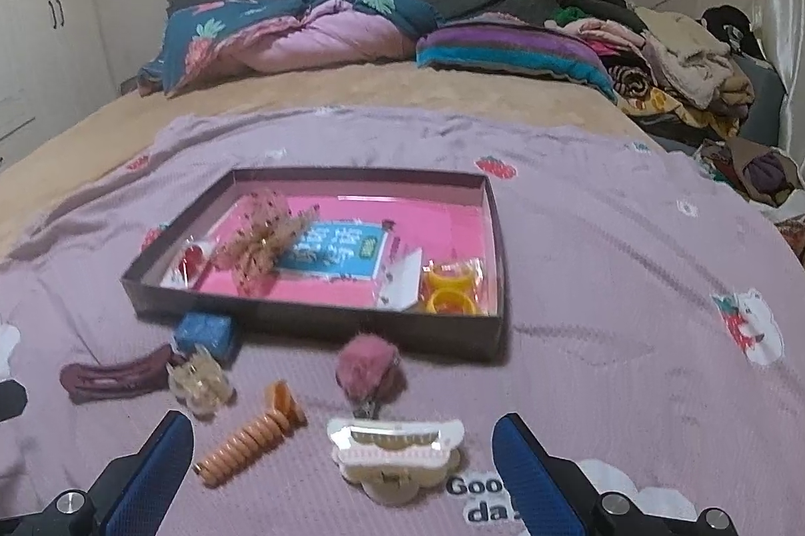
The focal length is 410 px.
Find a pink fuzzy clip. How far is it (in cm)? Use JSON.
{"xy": [366, 371], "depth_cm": 24.3}
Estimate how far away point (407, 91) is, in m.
0.853
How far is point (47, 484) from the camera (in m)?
0.214
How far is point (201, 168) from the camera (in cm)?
55.4
